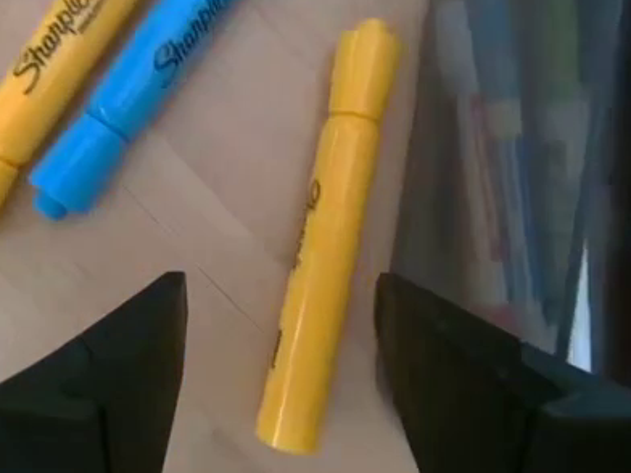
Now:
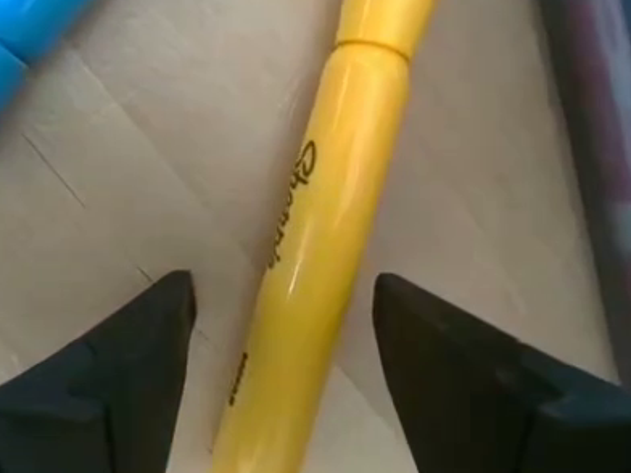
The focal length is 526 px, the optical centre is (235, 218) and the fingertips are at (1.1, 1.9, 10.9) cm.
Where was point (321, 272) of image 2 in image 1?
[328, 271]
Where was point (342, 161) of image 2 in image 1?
[337, 193]
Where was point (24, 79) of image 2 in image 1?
[126, 152]
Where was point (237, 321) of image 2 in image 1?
[273, 308]
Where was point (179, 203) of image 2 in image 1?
[228, 228]
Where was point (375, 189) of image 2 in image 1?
[360, 211]
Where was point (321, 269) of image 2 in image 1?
[328, 269]
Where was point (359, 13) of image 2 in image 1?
[342, 93]
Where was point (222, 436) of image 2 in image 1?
[267, 390]
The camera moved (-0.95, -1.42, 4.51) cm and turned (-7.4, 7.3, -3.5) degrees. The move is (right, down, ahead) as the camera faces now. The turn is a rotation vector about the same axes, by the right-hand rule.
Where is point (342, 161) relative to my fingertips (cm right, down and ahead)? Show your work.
In image 1: (337, 193)
Lens distortion: small
With the camera's turn undone = (337, 193) rotated by (7.4, -7.3, 3.5) degrees = (273, 129)
Parallax in x = 273 - 342 = -69 px
Pixels from centre = 273 - 235 = 38 px
Depth = (focal length * move right - pixels from centre * move ahead) / parallax = (526 * (-0.95) - 38 * 4.51) / (-69) = (-499.7 - 171.38) / (-69) = -671.08 / (-69) = 9.7 cm
Right of the camera = (x - centre x) * depth / focal length = (342 - 235) * 9.7 / 526 = 2.0 cm
Down from the camera = (y - centre y) * depth / focal length = (161 - 218) * 9.7 / 526 = -1.1 cm
From the fingertips = (right, down, depth) - fingertips = (2.0, -1.1, 9.7) - (1.1, 1.9, 10.9) = (0.9, -3.0, -1.2) cm
Between the fingers? no
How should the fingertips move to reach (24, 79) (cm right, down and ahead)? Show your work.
In image 1: (126, 152)
Lens distortion: small
With the camera's turn undone = (126, 152) rotated by (7.4, -7.3, 3.5) degrees = (57, 69)
Parallax in x = 57 - 24 = 33 px
Pixels from centre = 57 - 235 = -178 px
Depth = (focal length * move right - pixels from centre * move ahead) / parallax = (526 * (-0.95) - (-178) * 4.51) / 33 = (-499.7 - (-802.78)) / 33 = 303.08 / 33 = 9.2 cm
Right of the camera = (x - centre x) * depth / focal length = (24 - 235) * 9.2 / 526 = -3.7 cm
Down from the camera = (y - centre y) * depth / focal length = (79 - 218) * 9.2 / 526 = -2.4 cm
From the fingertips = (right, down, depth) - fingertips = (-3.7, -2.4, 9.2) - (1.1, 1.9, 10.9) = (-4.8, -4.3, -1.7) cm
Between the fingers? no
